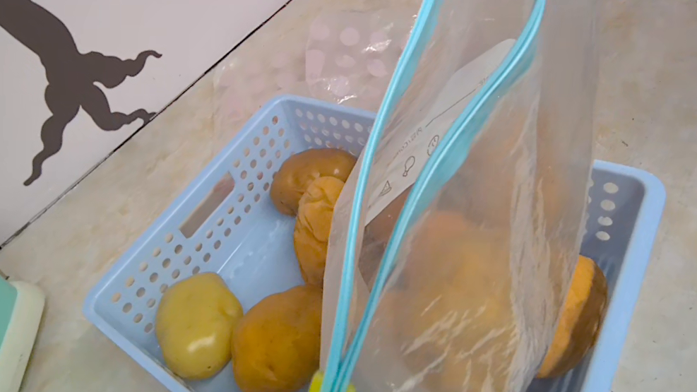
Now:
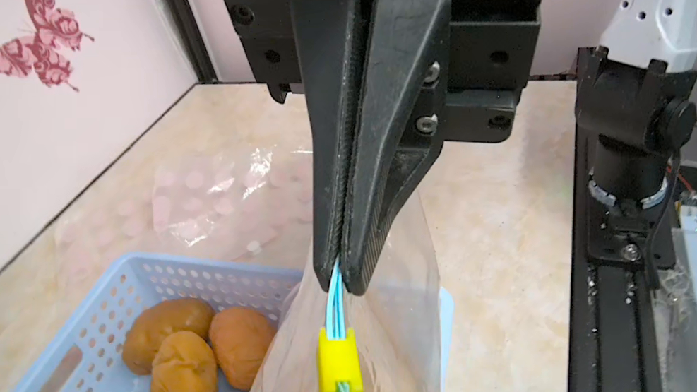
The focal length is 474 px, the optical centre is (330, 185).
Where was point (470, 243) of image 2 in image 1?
[680, 142]
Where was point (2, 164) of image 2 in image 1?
[171, 5]
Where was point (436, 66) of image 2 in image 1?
out of view
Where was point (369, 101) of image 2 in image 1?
out of view
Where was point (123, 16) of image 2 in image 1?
out of view
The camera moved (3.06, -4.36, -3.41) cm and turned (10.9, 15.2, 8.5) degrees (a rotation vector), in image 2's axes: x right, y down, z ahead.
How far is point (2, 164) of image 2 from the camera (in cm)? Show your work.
Match in image 1: (171, 5)
Lens distortion: small, but non-square pixels can throw off triangulation
Depth by eye ≈ 70.1 cm
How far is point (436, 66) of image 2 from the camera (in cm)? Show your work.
Match in image 1: out of view, so can't triangulate
Depth by eye ≈ 13.9 cm
